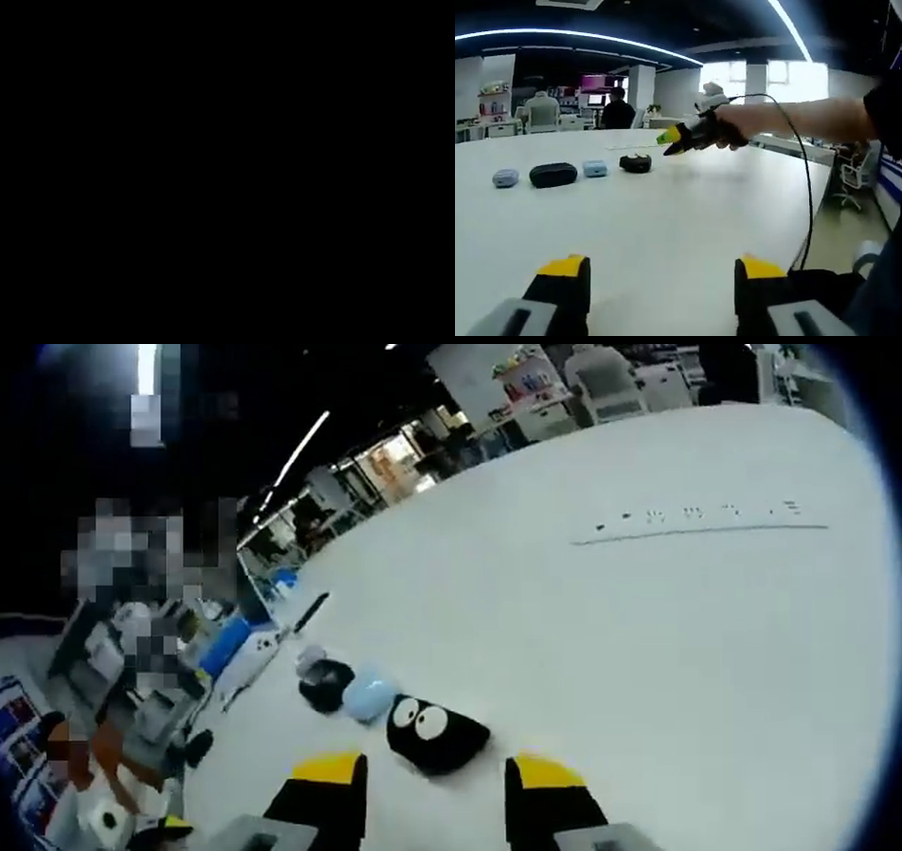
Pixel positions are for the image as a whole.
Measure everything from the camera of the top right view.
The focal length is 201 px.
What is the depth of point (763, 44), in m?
3.322
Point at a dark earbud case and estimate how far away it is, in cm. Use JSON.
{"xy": [635, 163], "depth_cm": 41.4}
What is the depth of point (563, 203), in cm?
25.7
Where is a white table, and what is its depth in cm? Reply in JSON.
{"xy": [667, 229], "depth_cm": 22.4}
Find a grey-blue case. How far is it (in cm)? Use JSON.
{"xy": [505, 178], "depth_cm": 27.2}
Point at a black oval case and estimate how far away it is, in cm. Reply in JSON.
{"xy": [553, 174], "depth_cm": 30.9}
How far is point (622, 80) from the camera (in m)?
6.145
